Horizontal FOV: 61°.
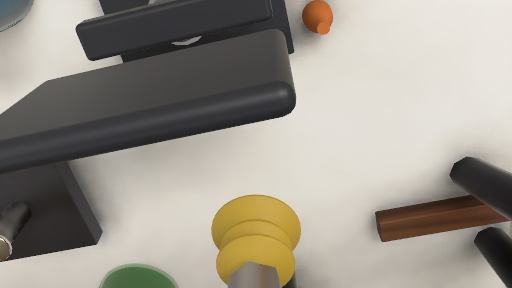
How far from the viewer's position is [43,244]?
47.0 centimetres

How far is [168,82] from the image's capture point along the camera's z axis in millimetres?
185

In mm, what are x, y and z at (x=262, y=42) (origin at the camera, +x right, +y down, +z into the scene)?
(3, -48, 209)

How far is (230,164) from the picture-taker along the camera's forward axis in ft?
1.504

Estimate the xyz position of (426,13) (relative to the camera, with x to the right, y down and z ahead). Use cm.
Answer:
(14.9, -11.4, 38.3)

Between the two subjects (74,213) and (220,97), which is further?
(74,213)

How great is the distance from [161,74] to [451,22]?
295 mm

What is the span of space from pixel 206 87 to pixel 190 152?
291 mm

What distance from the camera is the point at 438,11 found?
382mm

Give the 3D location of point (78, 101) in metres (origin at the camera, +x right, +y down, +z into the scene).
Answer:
(-0.077, -0.018, 0.191)

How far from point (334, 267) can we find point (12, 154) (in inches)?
17.01

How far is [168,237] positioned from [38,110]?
33.7 centimetres

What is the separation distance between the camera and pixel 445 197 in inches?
18.76

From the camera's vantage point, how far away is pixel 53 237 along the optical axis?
0.465m

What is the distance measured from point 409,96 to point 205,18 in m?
0.228

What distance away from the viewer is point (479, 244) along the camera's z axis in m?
0.489

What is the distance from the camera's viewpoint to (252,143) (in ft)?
1.464

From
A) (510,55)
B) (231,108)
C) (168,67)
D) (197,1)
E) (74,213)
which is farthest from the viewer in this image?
(74,213)

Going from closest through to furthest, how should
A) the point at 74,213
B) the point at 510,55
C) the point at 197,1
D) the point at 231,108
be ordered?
the point at 231,108 → the point at 197,1 → the point at 510,55 → the point at 74,213

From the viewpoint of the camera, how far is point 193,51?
22.5 centimetres

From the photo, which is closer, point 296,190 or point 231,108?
point 231,108

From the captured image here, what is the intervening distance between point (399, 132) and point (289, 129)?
0.110m

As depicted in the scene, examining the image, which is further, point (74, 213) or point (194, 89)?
point (74, 213)
